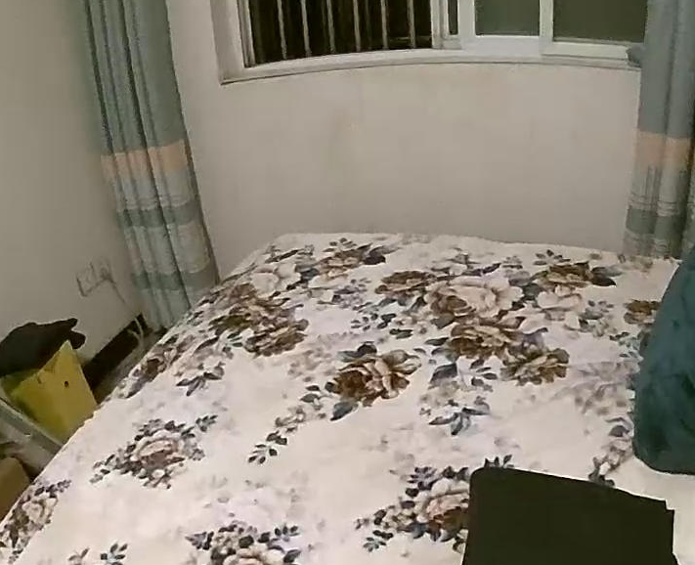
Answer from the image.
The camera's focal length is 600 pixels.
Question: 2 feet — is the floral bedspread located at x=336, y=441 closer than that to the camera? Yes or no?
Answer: No.

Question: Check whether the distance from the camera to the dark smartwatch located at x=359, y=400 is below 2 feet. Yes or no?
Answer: There isn't a dark smartwatch in this view.

